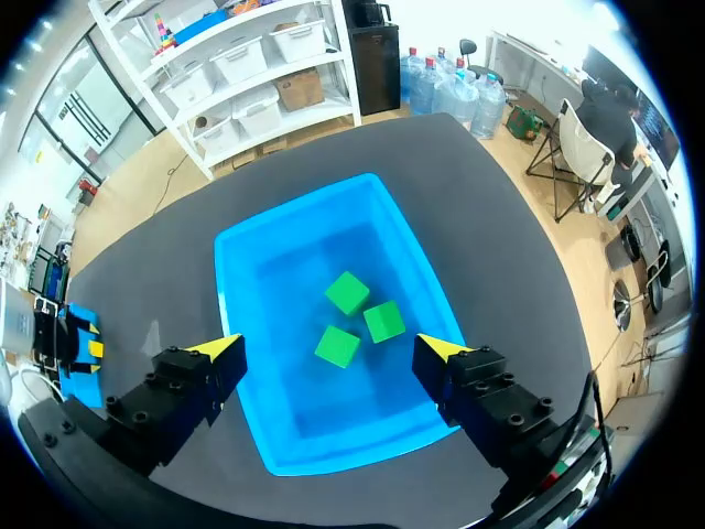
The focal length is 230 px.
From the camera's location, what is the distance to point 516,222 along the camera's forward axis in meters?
0.24

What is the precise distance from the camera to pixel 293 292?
0.806 feet

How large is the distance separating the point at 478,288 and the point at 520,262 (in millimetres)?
72

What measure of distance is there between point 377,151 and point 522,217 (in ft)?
0.75

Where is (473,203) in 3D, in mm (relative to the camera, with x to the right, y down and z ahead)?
(172, -69, 257)

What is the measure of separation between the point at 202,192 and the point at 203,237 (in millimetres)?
104

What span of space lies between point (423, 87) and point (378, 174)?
4.366ft

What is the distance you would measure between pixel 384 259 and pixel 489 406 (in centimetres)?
20.0

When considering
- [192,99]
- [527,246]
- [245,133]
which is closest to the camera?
[527,246]

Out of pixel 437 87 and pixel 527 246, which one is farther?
pixel 437 87

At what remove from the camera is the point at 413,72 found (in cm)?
107.5

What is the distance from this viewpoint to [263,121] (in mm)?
1207

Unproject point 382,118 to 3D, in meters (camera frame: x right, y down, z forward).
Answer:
(0.309, -0.973, 1.405)

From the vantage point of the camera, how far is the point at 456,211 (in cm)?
25.7

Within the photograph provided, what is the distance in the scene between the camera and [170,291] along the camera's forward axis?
284mm

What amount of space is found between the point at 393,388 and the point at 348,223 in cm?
17.9

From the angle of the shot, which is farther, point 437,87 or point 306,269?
point 437,87

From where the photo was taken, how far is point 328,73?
1323 mm

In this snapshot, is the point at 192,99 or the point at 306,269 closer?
the point at 306,269

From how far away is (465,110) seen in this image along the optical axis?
0.98 metres

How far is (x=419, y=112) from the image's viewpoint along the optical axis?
4.303 feet

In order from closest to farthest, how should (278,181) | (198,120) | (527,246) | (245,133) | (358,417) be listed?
(358,417) → (527,246) → (278,181) → (198,120) → (245,133)

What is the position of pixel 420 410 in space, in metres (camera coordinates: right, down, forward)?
(0.076, 0.143, 0.173)
